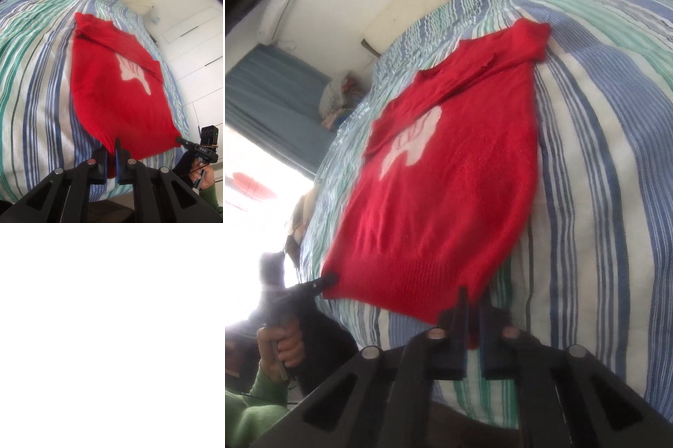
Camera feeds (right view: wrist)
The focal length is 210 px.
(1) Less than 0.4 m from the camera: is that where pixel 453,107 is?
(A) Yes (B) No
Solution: (A) Yes
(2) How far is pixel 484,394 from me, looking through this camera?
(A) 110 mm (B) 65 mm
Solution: (A) 110 mm
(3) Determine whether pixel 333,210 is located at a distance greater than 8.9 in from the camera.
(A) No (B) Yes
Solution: (B) Yes
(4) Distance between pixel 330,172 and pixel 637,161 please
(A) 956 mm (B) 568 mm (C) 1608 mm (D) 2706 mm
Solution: (A) 956 mm
